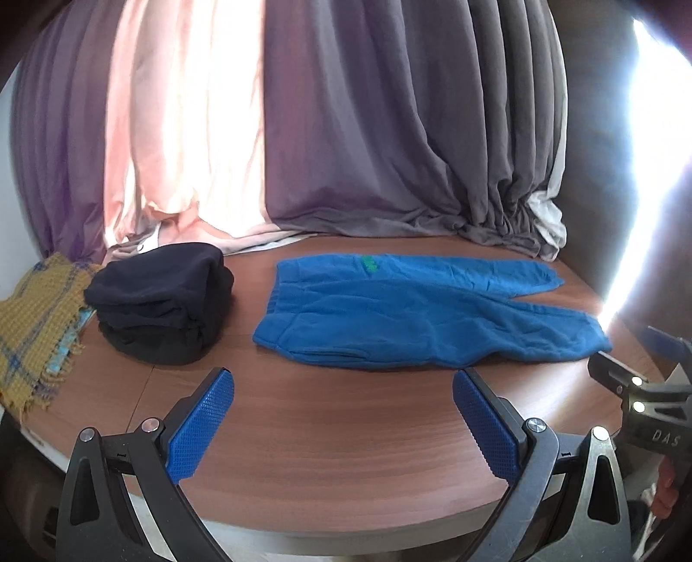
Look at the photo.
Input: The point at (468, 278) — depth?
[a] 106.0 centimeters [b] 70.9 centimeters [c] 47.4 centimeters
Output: [c] 47.4 centimeters
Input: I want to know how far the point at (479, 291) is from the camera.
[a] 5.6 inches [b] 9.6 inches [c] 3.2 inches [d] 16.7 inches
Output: [d] 16.7 inches
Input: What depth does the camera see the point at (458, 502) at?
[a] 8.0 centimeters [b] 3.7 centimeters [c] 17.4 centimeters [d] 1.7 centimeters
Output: [c] 17.4 centimeters
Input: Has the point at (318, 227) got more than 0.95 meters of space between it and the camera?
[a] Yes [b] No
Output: [b] No
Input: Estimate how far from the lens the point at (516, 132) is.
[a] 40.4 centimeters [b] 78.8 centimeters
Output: [a] 40.4 centimeters
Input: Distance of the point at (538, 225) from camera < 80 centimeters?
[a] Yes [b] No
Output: [a] Yes
